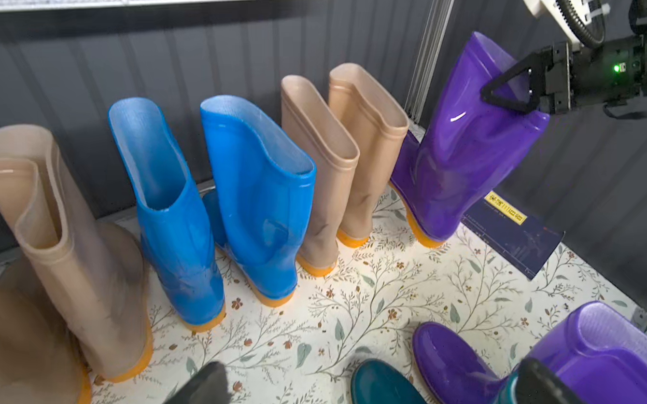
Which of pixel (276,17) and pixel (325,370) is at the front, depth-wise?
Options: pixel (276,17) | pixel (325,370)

pixel (325,370)

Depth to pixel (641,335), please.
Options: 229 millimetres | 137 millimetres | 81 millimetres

229 millimetres

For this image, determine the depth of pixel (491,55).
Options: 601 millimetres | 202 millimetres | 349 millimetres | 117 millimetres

349 millimetres

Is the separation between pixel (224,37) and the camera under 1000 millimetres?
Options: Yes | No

Yes

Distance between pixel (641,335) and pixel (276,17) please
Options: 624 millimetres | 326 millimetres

624 millimetres

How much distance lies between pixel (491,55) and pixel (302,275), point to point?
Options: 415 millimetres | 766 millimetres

415 millimetres

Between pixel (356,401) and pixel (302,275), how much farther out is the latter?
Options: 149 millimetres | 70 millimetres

149 millimetres

